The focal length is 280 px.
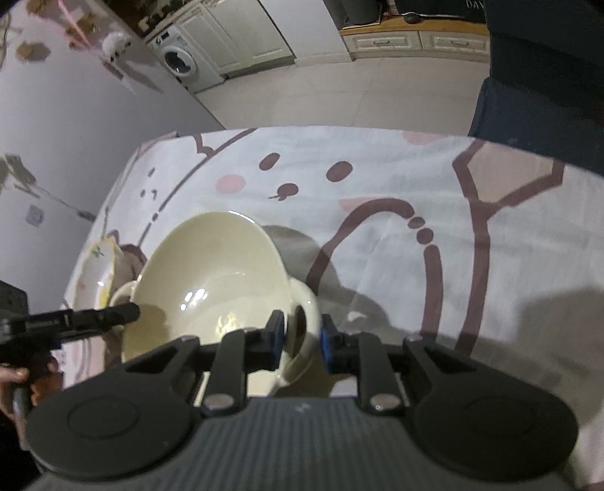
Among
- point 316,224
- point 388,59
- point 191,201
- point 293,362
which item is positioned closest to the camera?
point 293,362

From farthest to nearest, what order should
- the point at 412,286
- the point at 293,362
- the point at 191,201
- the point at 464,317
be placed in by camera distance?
the point at 191,201 > the point at 412,286 > the point at 464,317 > the point at 293,362

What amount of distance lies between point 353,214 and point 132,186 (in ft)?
1.516

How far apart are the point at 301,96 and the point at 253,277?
5.763 ft

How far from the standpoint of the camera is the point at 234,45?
1.816 metres

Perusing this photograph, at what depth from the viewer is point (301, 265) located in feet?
0.760

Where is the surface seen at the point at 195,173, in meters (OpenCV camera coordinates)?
(-0.151, -0.119, 0.368)

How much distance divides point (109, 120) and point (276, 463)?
1020mm

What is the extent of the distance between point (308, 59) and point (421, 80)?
0.906 metres

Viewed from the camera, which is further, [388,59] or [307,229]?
[388,59]

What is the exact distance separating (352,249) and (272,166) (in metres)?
0.141

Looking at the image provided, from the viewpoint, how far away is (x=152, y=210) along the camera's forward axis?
389 millimetres

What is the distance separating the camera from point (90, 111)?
609mm

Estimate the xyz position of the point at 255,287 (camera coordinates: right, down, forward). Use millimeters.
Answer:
(-33, 22, 200)

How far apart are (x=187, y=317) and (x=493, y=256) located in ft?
0.814

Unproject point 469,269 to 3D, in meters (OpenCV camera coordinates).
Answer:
(0.116, 0.009, 0.171)

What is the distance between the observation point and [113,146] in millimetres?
727

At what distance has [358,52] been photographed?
1.501 m

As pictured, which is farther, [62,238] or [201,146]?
[62,238]

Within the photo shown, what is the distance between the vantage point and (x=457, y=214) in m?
0.188

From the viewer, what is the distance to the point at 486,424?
0.137ft

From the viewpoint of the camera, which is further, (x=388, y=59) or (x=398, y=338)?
(x=388, y=59)

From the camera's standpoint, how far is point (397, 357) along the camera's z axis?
0.083 m
